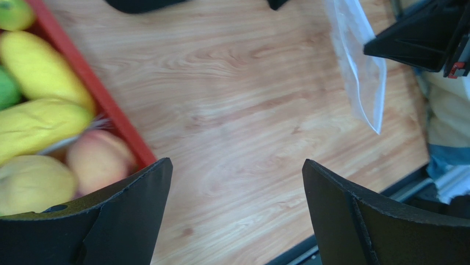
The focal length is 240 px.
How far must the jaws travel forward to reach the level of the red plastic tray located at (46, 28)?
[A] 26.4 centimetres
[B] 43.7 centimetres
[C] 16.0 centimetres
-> C
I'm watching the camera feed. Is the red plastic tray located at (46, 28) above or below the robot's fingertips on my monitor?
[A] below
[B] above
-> B
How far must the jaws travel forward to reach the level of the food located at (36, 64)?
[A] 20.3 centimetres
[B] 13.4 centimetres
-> B
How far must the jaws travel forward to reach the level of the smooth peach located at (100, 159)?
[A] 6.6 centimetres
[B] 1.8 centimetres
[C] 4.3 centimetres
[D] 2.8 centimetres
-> A
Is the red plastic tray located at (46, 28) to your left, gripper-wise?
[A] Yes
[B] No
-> A
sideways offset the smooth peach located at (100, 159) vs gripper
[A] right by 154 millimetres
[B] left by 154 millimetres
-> B
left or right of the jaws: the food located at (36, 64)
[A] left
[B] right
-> A
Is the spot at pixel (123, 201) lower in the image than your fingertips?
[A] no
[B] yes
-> B
